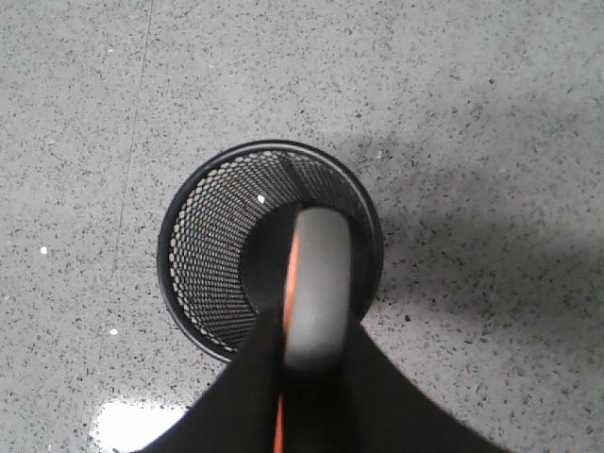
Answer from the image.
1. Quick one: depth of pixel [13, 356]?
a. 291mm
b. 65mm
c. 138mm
a. 291mm
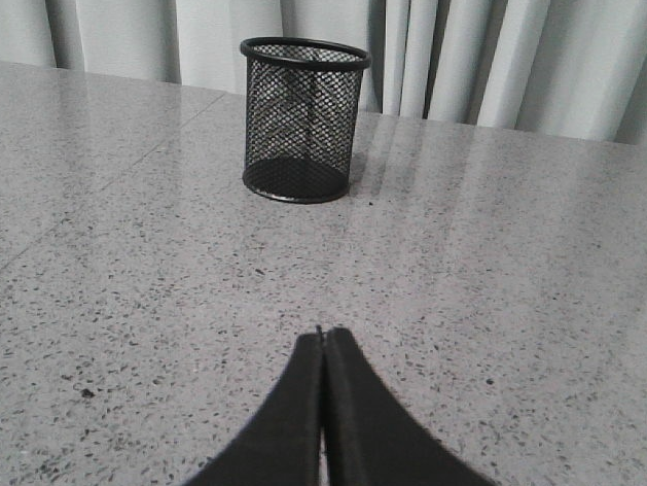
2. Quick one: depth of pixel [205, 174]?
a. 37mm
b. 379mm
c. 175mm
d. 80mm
b. 379mm
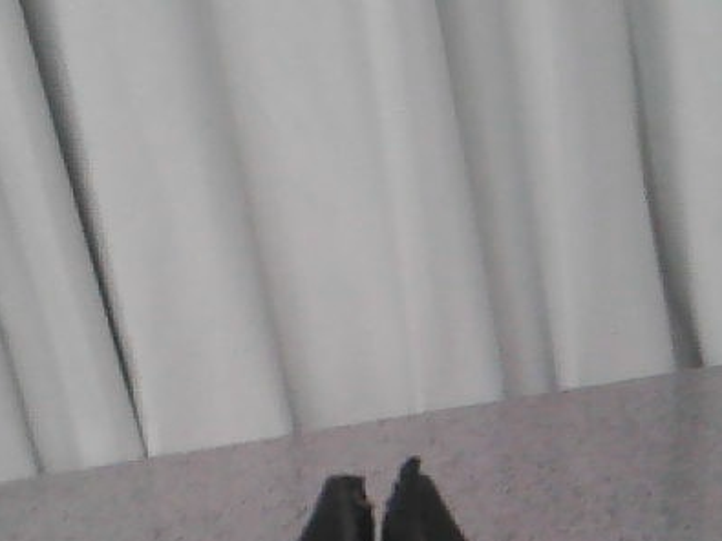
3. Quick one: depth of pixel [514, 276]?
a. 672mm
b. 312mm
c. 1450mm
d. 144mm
a. 672mm
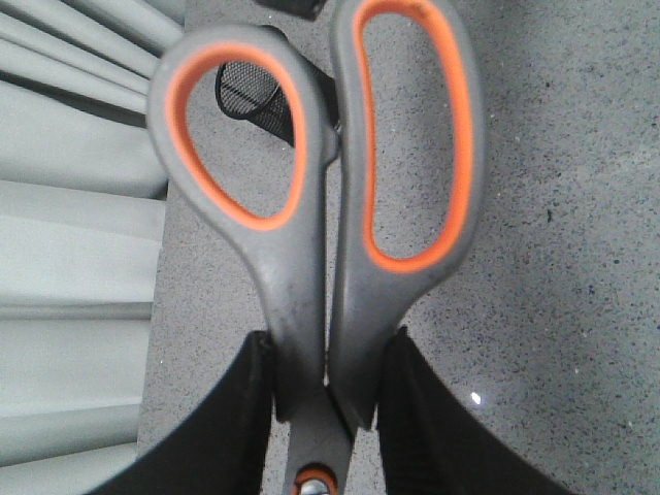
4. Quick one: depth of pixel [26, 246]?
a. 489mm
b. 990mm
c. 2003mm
a. 489mm
